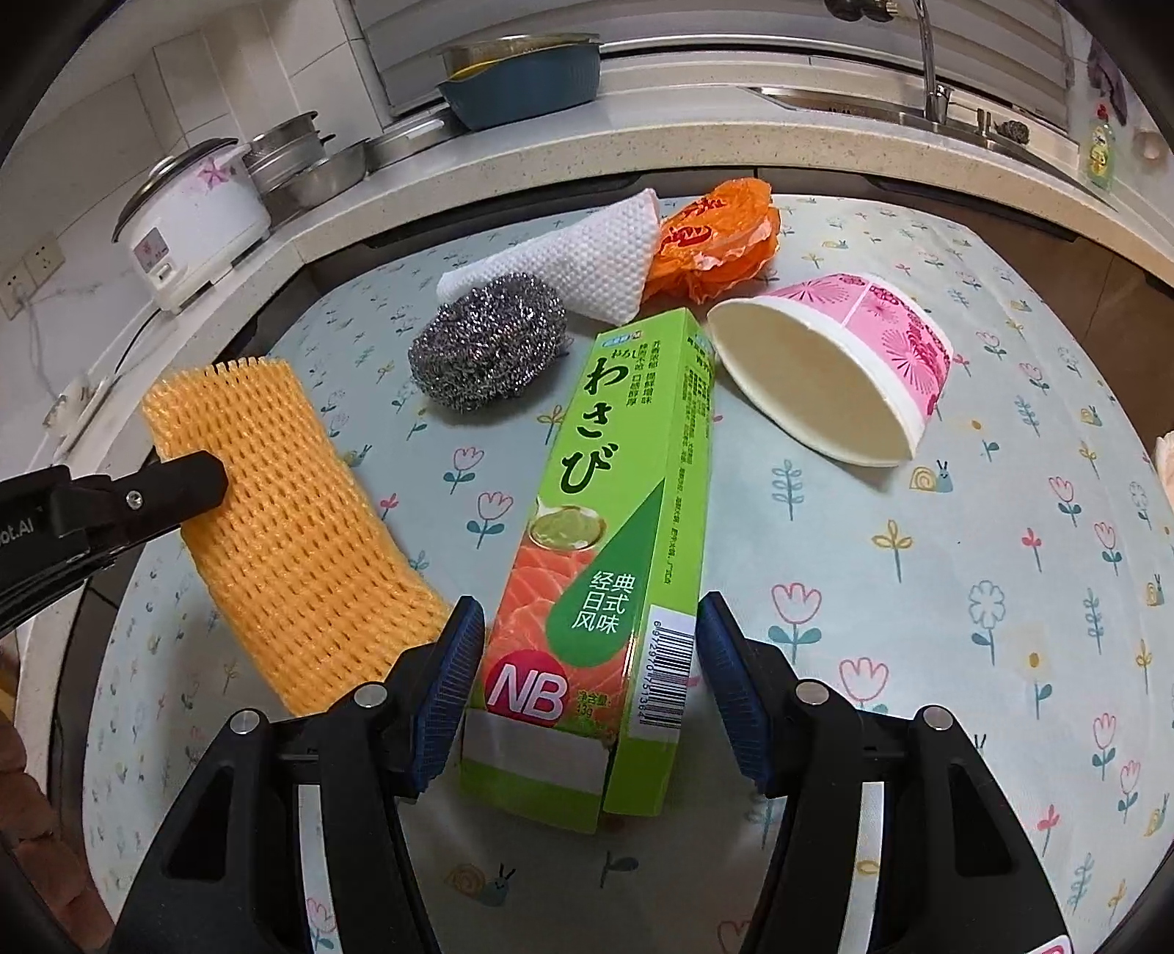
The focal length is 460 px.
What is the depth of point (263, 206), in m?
0.48
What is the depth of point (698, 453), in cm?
13.8
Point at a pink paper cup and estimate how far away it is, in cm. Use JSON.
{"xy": [841, 359], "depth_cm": 11.6}
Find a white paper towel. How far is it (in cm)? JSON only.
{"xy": [596, 260], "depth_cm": 18.1}
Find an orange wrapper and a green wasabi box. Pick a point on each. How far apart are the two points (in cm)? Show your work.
Orange wrapper: at (723, 236), depth: about 19.6 cm
Green wasabi box: at (577, 707), depth: about 9.4 cm
Offset in the image plane: about 19.1 cm
Depth offset = 19.6 - 9.4 = 10.2 cm
Distance = sqrt(offset in the image plane^2 + depth offset^2) = sqrt(19.1^2 + 10.2^2) = 21.7 cm
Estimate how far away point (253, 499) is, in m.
0.12
